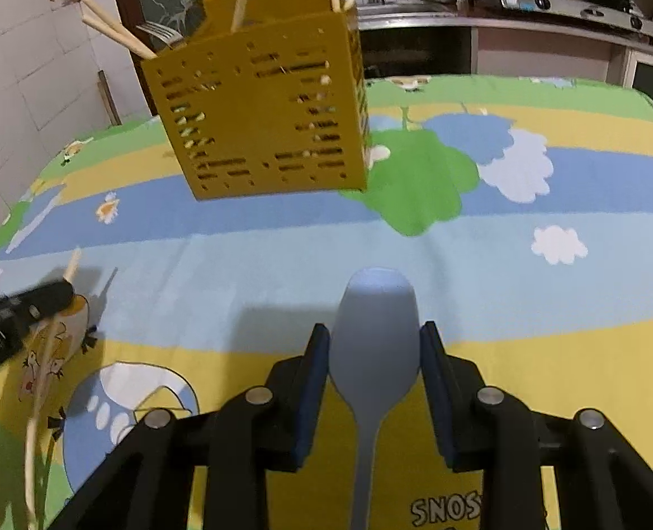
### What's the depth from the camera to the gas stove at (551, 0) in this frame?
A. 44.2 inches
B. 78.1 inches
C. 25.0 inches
C. 25.0 inches

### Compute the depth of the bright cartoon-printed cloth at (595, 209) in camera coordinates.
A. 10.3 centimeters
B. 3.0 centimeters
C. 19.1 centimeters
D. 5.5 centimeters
C. 19.1 centimeters

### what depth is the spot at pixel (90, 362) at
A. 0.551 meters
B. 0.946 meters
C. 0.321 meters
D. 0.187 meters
D. 0.187 meters

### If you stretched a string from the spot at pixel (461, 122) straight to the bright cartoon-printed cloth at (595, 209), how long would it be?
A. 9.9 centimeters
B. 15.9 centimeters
B. 15.9 centimeters

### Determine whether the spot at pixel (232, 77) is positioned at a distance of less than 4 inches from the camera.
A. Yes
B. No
B. No

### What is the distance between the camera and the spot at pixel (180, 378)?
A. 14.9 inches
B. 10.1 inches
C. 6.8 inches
C. 6.8 inches

